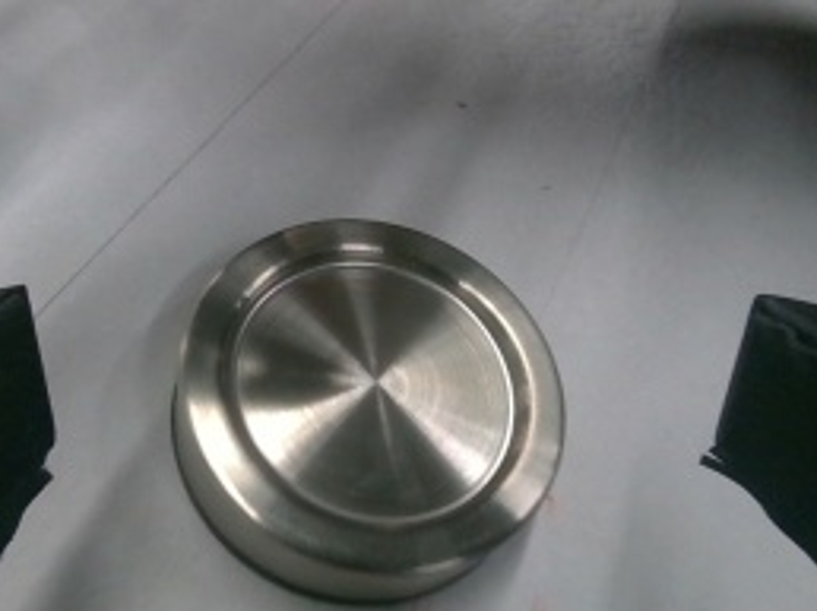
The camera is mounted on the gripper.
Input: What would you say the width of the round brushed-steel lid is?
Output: It measures about 7.1 centimeters.
